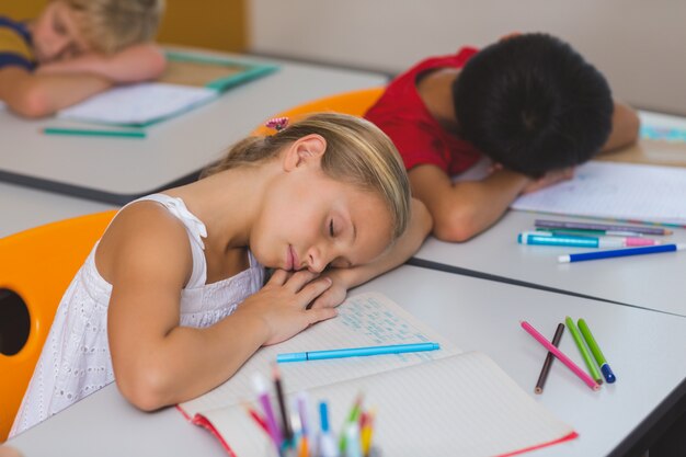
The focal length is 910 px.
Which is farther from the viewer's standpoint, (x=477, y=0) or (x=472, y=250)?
(x=477, y=0)

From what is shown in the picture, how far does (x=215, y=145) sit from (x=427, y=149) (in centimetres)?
54

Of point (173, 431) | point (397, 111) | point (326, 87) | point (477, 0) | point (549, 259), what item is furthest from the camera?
point (477, 0)

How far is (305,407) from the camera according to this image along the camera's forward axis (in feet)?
2.21

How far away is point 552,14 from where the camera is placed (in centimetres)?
343

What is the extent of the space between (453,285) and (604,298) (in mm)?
221

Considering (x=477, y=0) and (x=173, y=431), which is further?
(x=477, y=0)

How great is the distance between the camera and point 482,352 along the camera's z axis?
116 centimetres

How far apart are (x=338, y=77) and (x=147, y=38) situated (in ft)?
1.90

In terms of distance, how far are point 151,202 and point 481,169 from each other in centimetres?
87

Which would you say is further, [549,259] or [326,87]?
[326,87]

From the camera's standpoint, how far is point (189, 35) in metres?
4.11

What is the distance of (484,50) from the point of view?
177cm

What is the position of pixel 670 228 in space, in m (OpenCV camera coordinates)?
(0.58, 0.00, 1.60)

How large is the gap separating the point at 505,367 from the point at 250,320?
324mm

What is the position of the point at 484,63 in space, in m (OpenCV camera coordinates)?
(0.27, -0.31, 1.72)

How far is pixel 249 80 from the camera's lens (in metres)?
2.54

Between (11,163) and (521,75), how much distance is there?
1040mm

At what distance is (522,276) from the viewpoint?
141cm

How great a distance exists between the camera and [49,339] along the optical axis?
127 centimetres

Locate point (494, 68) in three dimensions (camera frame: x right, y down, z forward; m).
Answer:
(0.28, -0.30, 1.69)

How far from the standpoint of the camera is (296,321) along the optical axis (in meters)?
1.20

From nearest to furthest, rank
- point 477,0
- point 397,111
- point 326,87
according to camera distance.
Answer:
point 397,111, point 326,87, point 477,0
